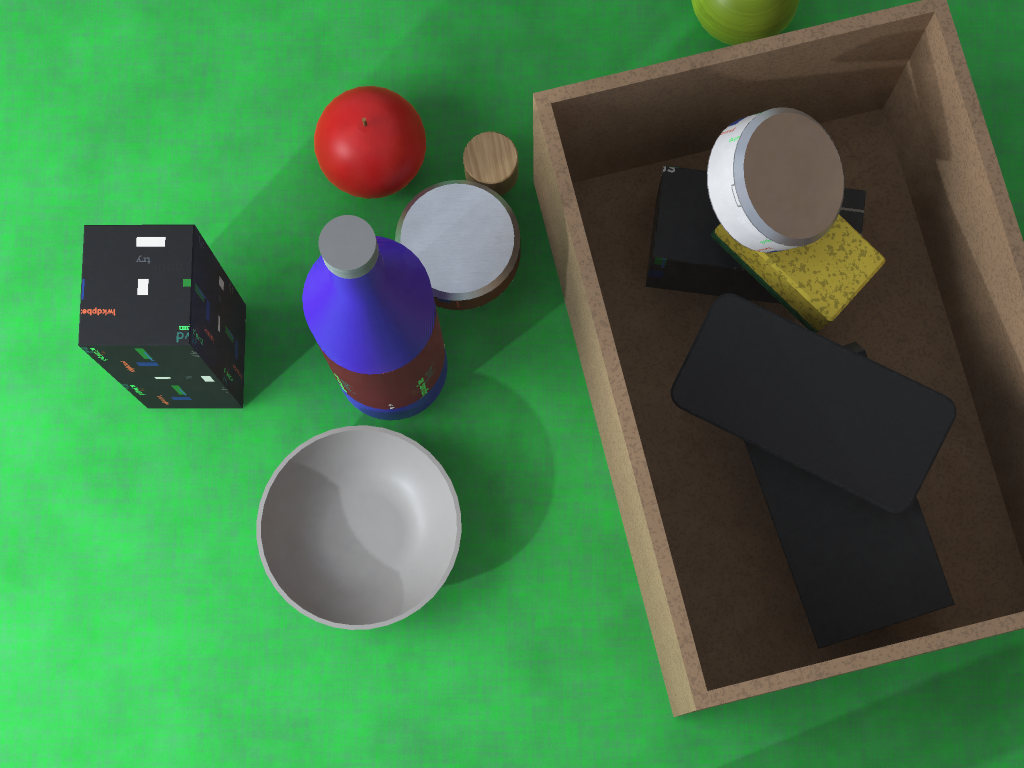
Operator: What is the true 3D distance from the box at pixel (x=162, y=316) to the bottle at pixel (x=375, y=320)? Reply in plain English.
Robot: Roughly 0.129 metres in a straight line.
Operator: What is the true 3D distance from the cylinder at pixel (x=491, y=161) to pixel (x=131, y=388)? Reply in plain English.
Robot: Roughly 0.287 metres in a straight line.
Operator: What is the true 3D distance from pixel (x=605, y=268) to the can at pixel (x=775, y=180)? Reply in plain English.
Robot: Roughly 0.194 metres in a straight line.
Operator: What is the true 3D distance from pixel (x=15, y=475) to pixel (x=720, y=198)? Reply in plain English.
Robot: Roughly 0.513 metres in a straight line.
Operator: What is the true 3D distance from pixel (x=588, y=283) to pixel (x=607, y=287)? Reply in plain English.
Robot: Roughly 0.173 metres in a straight line.
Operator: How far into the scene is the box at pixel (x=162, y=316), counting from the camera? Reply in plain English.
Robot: Depth: 1.041 metres.
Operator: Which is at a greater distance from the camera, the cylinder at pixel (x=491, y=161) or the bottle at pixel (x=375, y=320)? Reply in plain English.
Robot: It would be the cylinder.
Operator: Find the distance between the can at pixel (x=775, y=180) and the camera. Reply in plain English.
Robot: 1.076 metres.
